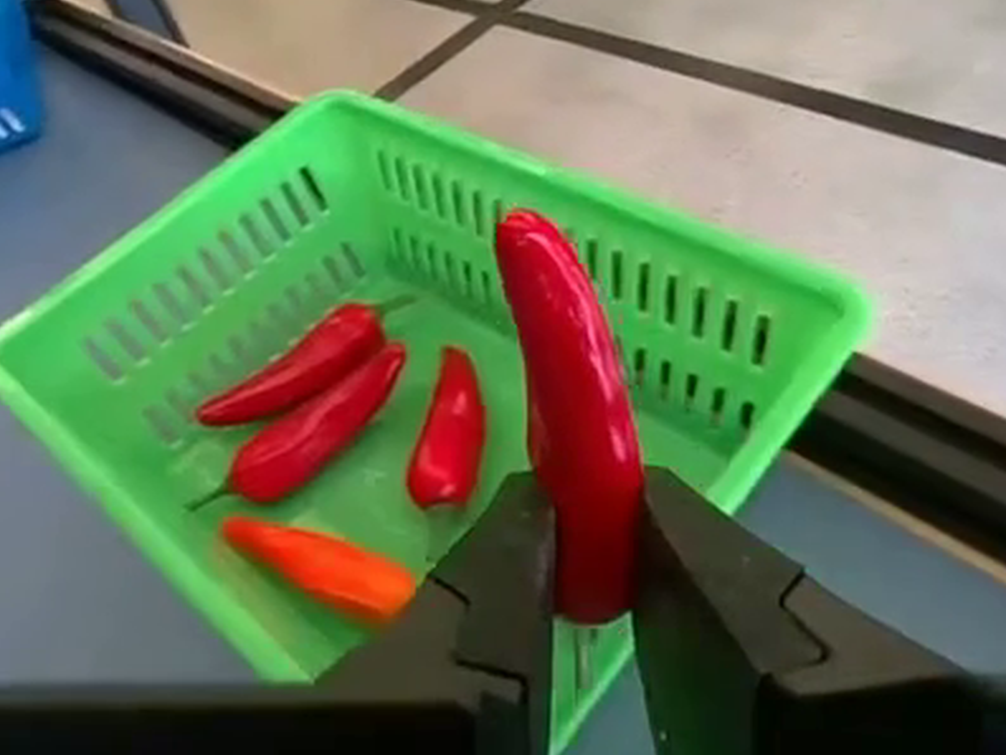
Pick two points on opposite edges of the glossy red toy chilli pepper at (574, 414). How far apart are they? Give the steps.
Real size ~ 1.2 cm
Edge pixels: (529, 422), (629, 405)
Size in the image = sqrt((629 - 529)**2 + (422 - 405)**2) = 101 px
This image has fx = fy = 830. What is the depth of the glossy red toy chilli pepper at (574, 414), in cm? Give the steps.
Depth = focal length * real size / size in the image = 830 * 1.2 / 101 = 9.9 cm
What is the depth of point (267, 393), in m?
0.215
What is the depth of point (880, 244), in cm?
134.8
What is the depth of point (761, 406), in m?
0.177
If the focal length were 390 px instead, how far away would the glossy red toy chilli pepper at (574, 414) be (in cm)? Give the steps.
Depth = focal length * real size / size in the image = 390 * 1.2 / 101 = 4.6 cm
